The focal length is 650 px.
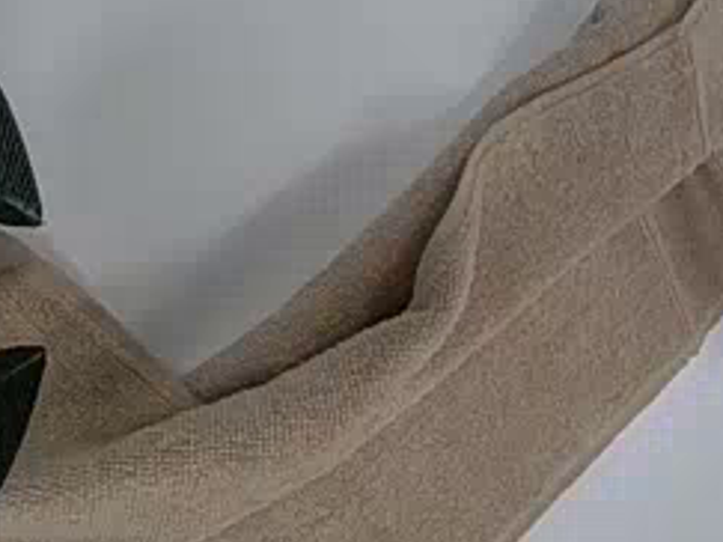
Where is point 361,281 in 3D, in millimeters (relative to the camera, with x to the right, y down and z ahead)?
(-1, 4, 258)

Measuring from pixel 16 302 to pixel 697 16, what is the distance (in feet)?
1.025

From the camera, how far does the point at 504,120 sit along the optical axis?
0.912 feet

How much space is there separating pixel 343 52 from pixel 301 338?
0.366ft

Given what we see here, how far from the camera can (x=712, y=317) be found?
0.360 m

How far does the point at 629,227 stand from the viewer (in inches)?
12.87

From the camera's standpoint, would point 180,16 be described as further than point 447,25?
No

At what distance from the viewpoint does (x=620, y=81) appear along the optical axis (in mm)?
301

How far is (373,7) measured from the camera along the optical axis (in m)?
0.257

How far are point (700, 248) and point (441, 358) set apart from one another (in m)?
0.159

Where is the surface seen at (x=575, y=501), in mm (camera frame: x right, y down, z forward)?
(106, 116, 341)

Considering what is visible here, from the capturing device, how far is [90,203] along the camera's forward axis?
0.211 metres

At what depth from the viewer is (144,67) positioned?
0.708 feet

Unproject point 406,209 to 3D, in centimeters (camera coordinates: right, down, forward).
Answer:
(1.7, -2.4, 26.7)

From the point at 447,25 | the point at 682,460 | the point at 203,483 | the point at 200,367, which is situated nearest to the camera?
the point at 203,483

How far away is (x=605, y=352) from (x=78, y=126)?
0.852 feet

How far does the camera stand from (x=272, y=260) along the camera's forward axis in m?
0.246

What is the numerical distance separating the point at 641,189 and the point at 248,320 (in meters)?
0.189

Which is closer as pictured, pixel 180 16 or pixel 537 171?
pixel 180 16

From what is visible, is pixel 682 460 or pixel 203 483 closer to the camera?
pixel 203 483

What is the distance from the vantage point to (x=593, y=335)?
0.326 meters

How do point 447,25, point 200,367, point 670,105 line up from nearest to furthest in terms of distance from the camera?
point 200,367, point 447,25, point 670,105

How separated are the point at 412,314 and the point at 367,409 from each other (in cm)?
3.9
